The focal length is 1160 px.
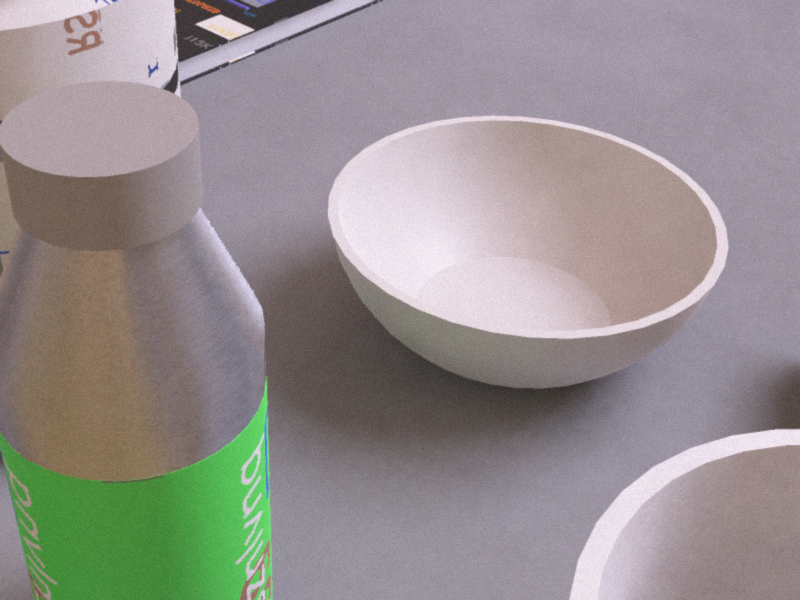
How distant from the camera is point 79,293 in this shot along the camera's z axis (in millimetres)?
178

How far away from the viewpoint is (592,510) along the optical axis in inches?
11.65

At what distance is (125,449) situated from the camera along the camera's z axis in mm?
187

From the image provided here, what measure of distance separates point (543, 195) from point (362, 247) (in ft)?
0.227

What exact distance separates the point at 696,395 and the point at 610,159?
3.22 inches

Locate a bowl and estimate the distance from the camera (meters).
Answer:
(525, 247), 0.376 meters

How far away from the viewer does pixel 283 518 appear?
289mm

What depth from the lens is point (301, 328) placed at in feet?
1.143

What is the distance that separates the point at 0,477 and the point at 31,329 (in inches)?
5.02

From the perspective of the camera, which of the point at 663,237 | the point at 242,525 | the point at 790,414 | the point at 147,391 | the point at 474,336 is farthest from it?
the point at 663,237

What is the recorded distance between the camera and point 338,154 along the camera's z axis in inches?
16.96

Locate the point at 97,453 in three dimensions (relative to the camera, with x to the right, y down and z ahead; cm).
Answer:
(-4.9, 2.5, 18.7)

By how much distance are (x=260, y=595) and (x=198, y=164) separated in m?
0.098

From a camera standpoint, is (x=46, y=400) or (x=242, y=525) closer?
(x=46, y=400)

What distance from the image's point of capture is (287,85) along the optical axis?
0.472 metres

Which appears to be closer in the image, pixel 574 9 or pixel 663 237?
pixel 663 237

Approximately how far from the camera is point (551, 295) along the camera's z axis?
0.361 meters

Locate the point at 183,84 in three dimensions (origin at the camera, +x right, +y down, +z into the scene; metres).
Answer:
(-0.088, -0.087, 0.468)
